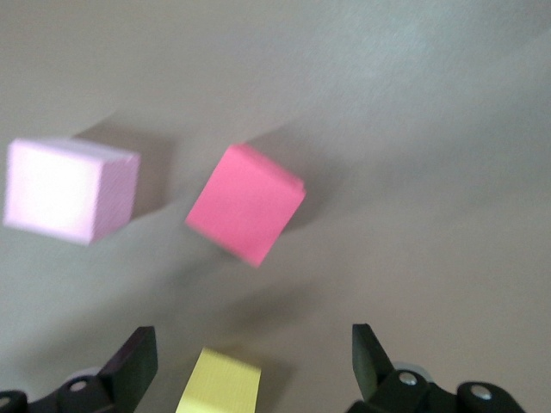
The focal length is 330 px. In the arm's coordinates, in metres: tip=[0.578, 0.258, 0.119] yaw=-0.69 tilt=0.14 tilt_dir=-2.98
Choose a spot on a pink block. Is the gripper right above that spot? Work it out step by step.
Pink block: at (70, 190)
Going straight down, the gripper lands at: (276, 245)
Offset right in the picture ≈ -0.135 m
Offset up in the picture ≈ 0.058 m
Picture right, in the arm's axes = (cos(yaw), sin(yaw)) = (cos(-0.69), sin(-0.69)) = (0.771, -0.637)
Picture up, in the arm's axes = (-sin(yaw), cos(yaw)) = (0.637, 0.771)
Move = offset right × picture right + offset up × picture up = -0.135 × (0.771, -0.637) + 0.058 × (0.637, 0.771) = (-0.067, 0.131) m
New position = tip + move = (0.578, 0.258) + (-0.067, 0.131) = (0.511, 0.389) m
Length of the move = √((-0.067)² + 0.131²) = 0.147 m
Lined up (within 0.02 m)? 0.147 ≥ 0.02, so no
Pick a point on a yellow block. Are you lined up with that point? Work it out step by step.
Yellow block: at (219, 391)
Going straight down, the gripper lands at: (276, 245)
Offset right in the picture ≈ -0.046 m
Offset up in the picture ≈ -0.118 m
Picture right, in the arm's axes = (cos(yaw), sin(yaw)) = (cos(-0.69), sin(-0.69)) = (0.771, -0.637)
Picture up, in the arm's axes = (-sin(yaw), cos(yaw)) = (0.637, 0.771)
Move = offset right × picture right + offset up × picture up = -0.046 × (0.771, -0.637) + (-0.118) × (0.637, 0.771) = (-0.111, -0.062) m
New position = tip + move = (0.578, 0.258) + (-0.111, -0.062) = (0.467, 0.196) m
Length of the move = √((-0.111)² + (-0.062)²) = 0.127 m
Lined up (within 0.02 m)? 0.127 ≥ 0.02, so no
